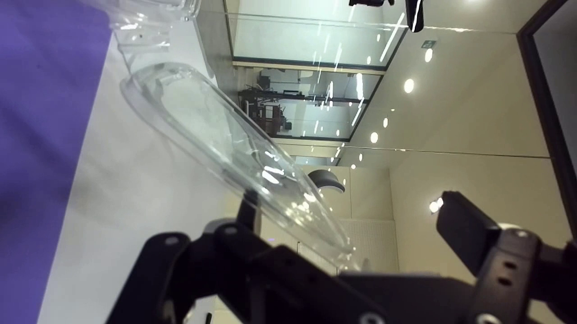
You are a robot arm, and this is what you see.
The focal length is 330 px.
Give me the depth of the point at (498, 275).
Estimated at 88 millimetres.
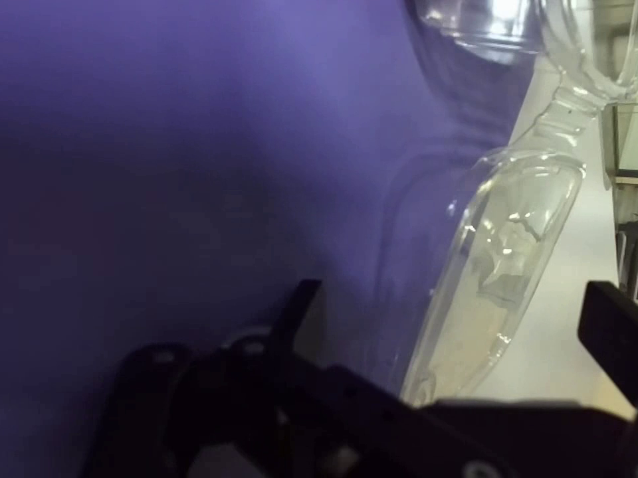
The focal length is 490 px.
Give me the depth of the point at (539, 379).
Estimated at 424 millimetres.
